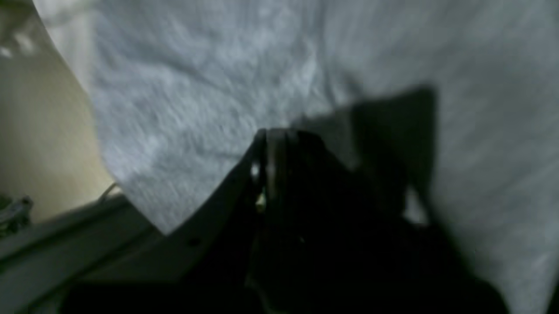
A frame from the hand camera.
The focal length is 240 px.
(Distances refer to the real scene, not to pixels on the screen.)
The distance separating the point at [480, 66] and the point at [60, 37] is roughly 219 millimeters.
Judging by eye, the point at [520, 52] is 81 millimeters from the camera.
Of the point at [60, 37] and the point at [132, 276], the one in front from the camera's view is the point at [132, 276].
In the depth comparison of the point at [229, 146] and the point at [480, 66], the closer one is the point at [480, 66].
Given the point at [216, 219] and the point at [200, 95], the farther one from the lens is the point at [200, 95].
